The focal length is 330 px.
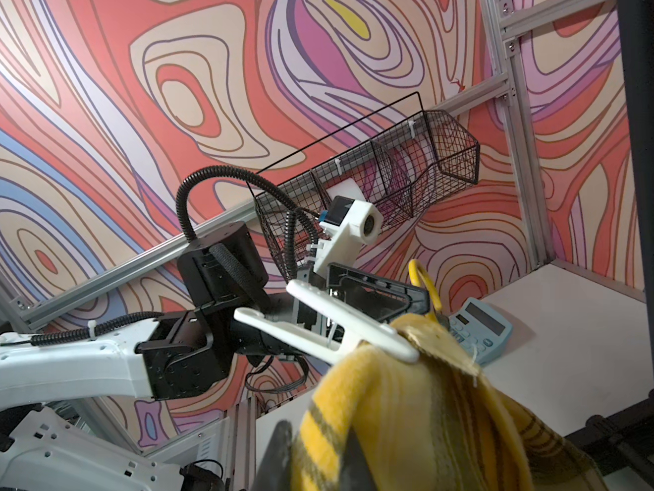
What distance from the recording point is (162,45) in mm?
545

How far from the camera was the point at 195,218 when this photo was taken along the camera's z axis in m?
0.629

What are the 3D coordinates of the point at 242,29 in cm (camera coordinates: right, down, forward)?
(-14.5, -34.2, 56.3)

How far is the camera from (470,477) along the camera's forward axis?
7.0 cm

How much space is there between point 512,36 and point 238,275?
0.636m

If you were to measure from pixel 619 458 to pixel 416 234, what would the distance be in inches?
17.66

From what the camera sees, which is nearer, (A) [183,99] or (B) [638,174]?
(B) [638,174]

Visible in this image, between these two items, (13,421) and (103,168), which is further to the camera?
(103,168)

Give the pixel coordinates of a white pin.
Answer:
[353, 321]

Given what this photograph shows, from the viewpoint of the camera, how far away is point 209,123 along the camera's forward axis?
591 mm

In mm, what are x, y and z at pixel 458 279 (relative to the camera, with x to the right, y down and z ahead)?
(304, 75, 783)

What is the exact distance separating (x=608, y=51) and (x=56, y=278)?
98.6 cm

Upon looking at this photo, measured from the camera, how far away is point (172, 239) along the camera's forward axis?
0.619 meters

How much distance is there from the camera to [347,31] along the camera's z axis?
23.50 inches

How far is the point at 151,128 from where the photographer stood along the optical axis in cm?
57.4

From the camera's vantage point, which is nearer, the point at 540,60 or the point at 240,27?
the point at 240,27

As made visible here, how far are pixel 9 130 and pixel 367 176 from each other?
61.9cm

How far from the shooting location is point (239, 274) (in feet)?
0.974
